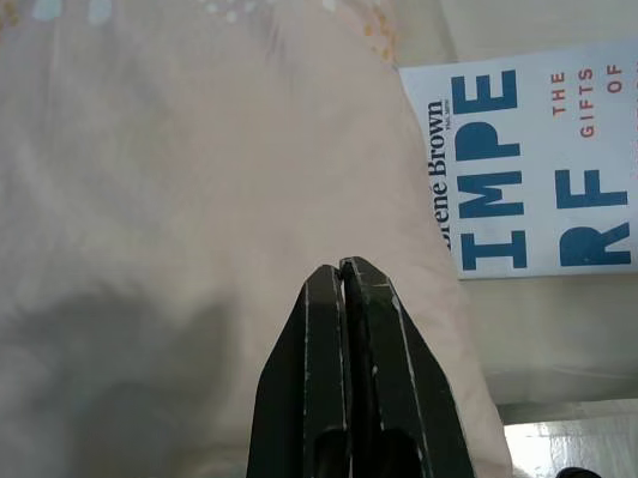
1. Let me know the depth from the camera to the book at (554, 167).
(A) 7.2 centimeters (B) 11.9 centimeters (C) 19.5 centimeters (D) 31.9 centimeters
(D) 31.9 centimeters
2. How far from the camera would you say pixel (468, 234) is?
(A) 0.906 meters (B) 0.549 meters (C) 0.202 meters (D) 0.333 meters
(D) 0.333 meters
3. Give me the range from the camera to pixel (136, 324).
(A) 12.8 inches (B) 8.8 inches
(B) 8.8 inches
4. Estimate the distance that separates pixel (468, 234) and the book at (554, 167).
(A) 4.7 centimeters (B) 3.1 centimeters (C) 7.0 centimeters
(C) 7.0 centimeters
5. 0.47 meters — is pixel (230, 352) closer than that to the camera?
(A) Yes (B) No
(A) Yes
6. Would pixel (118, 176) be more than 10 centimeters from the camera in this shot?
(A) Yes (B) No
(A) Yes
